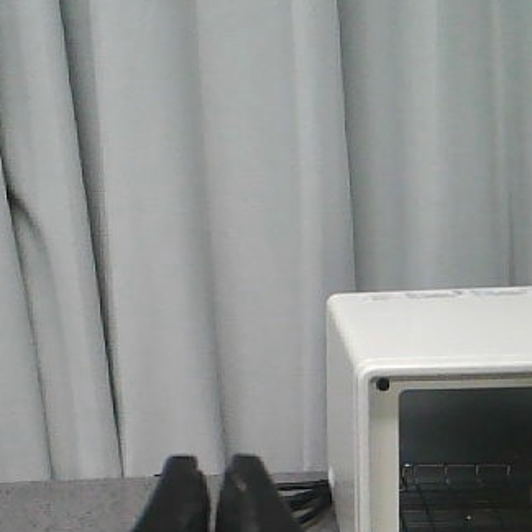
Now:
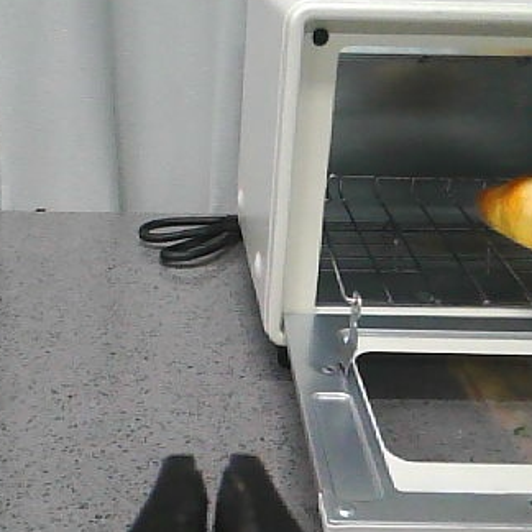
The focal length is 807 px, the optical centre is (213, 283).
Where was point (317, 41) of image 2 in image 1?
[381, 388]
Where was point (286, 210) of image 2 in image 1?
[367, 515]
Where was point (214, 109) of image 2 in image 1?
[302, 384]
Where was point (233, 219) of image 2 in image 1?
[325, 485]
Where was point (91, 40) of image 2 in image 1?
[198, 336]
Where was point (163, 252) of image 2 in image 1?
hidden
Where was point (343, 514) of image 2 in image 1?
out of view
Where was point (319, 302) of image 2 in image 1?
out of view
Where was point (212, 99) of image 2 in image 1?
[300, 376]
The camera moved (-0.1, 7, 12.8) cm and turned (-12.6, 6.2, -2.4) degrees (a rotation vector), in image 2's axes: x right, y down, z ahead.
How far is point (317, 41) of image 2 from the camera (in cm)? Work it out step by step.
In image 1: (381, 388)
Lens distortion: small
Without the rotation = (381, 388) rotated by (12.6, -6.2, 2.4) degrees = (290, 214)
Parallax in y = 214 − 41 = 173 px
Pixels from centre = 214 − 283 = -69 px
Depth = (focal length × move down − pixels from centre × move ahead) ÷ parallax = (807 × 7 − (-69) × 12.8) ÷ 173 = (5649 − (-883.2)) ÷ 173 = 6532.2 ÷ 173 = 37.8 cm
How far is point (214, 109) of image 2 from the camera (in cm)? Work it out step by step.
In image 1: (302, 384)
Lens distortion: small
Without the rotation = (302, 384) rotated by (12.6, -6.2, 2.4) degrees = (213, 207)
Parallax in y = 207 − 109 = 98 px
Pixels from centre = 207 − 283 = -76 px
Depth = (focal length × move down − pixels from centre × move ahead) ÷ parallax = (807 × 7 − (-76) × 12.8) ÷ 98 = (5649 − (-972.8)) ÷ 98 = 6621.8 ÷ 98 = 67.6 cm
